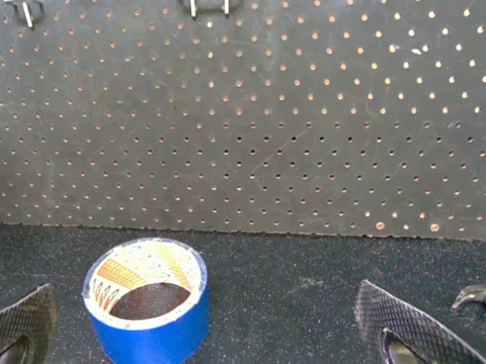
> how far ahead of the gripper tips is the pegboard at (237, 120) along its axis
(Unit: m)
0.235 metres
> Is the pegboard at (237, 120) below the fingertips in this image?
no
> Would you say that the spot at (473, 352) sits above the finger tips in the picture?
no
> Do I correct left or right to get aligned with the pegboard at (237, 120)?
right
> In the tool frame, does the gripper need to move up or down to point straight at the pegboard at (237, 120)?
down
